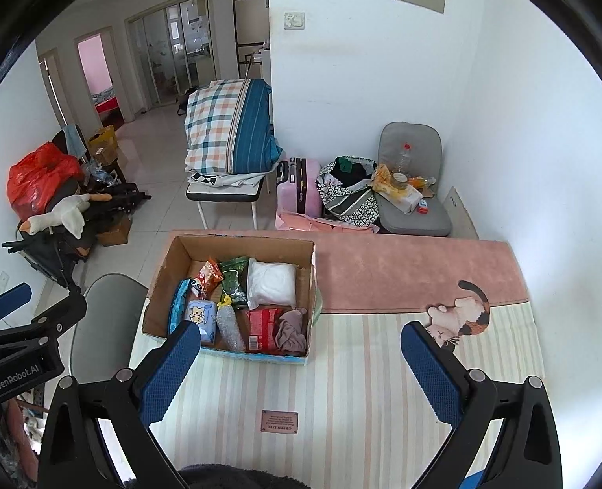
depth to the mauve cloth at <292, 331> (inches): 17.9
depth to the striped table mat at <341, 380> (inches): 17.7
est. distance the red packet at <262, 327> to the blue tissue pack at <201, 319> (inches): 5.6
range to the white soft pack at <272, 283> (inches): 20.2
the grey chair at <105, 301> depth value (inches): 17.6
